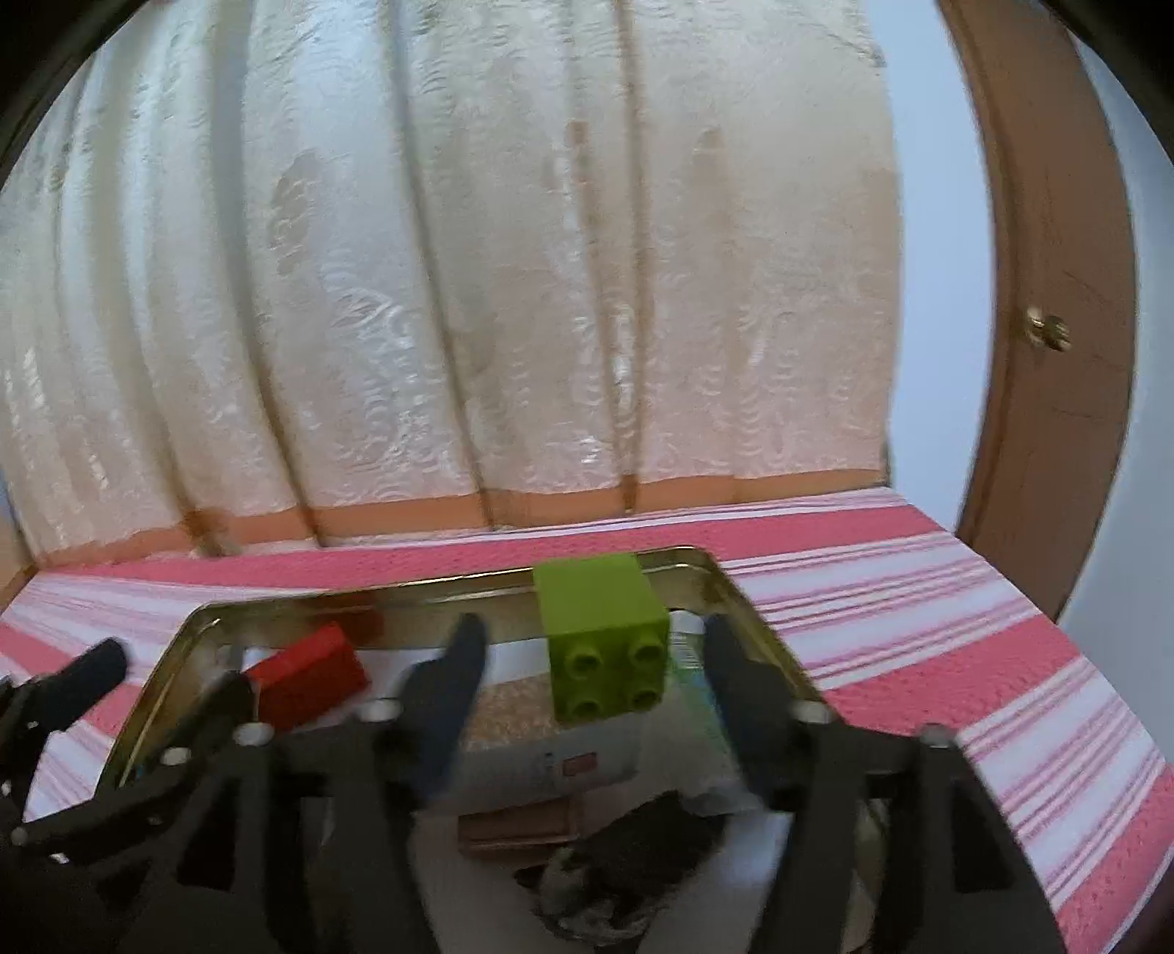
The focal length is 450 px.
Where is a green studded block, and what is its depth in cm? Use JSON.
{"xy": [602, 632], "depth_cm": 9.5}
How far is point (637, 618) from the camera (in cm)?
9.7
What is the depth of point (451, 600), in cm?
21.4
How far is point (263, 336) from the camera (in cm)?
26.1
